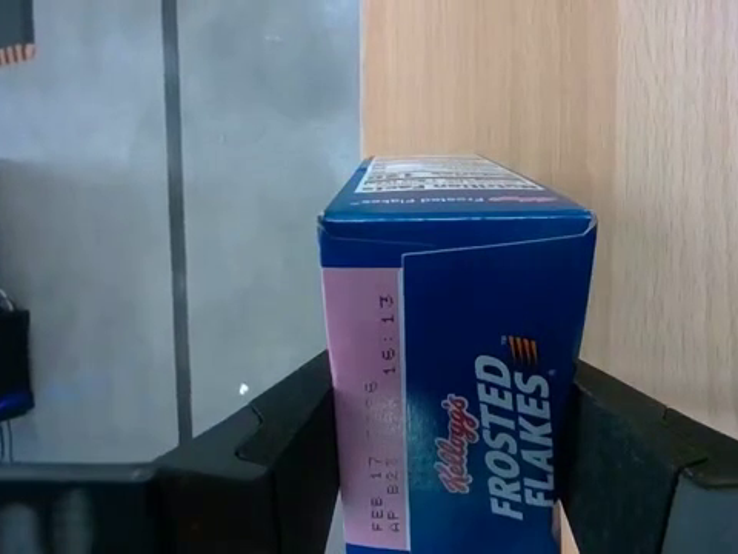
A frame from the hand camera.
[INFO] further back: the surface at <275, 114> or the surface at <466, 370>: the surface at <275, 114>
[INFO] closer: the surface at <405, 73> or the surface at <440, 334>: the surface at <440, 334>
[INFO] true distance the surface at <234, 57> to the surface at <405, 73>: 61.5 inches
